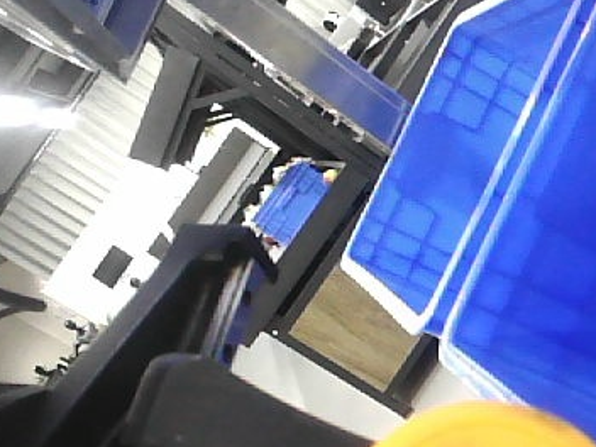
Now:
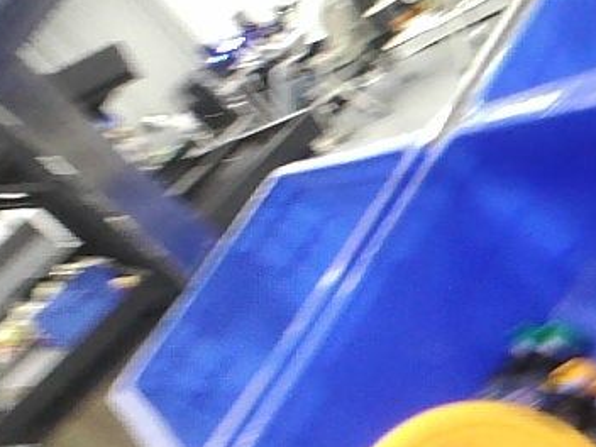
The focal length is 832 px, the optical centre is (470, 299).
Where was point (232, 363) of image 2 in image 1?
[439, 225]
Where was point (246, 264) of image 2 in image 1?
[439, 122]
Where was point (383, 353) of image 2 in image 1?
[594, 178]
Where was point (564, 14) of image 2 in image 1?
out of view
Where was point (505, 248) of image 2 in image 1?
out of view
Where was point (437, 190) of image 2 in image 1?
out of view
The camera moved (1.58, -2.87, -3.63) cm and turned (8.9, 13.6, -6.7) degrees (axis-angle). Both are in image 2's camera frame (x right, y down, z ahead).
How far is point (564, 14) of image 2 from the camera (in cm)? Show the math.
Same point in image 1: out of view, so can't triangulate
Estimated depth ≈ 66.0 cm
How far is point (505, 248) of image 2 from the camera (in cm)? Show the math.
Same point in image 1: out of view, so can't triangulate
Estimated depth ≈ 64.6 cm
